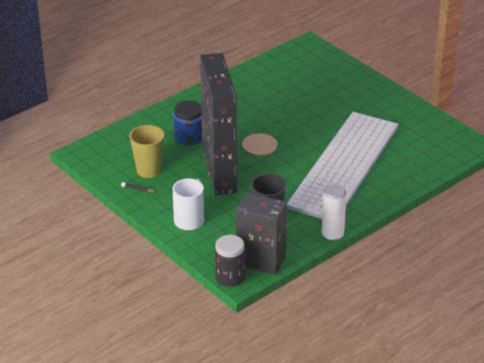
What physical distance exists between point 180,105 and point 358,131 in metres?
0.468

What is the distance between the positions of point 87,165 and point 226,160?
38.9 cm

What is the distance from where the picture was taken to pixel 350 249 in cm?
452.0

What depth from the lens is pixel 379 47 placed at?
5.473 meters

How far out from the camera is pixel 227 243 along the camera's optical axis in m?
3.119

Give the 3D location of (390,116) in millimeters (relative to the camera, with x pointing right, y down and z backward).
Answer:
(396, -174, -3690)

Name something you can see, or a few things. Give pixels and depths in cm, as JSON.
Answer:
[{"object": "mug", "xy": [188, 204], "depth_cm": 327.4}, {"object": "keyboard", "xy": [343, 162], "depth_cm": 350.9}]

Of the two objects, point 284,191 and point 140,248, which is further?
point 140,248

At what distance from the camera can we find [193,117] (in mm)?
3535

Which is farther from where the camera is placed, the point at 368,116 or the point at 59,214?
the point at 59,214

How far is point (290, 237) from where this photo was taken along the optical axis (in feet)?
10.825

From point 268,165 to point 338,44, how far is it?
81.05 inches

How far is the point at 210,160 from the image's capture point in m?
3.426

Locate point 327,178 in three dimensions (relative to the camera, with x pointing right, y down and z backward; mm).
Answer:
(214, -7, -3451)

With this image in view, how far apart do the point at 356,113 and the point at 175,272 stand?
102.9 cm

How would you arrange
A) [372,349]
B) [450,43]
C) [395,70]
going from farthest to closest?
1. [395,70]
2. [450,43]
3. [372,349]

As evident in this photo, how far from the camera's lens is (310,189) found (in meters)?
3.417

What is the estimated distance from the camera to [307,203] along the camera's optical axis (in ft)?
11.090
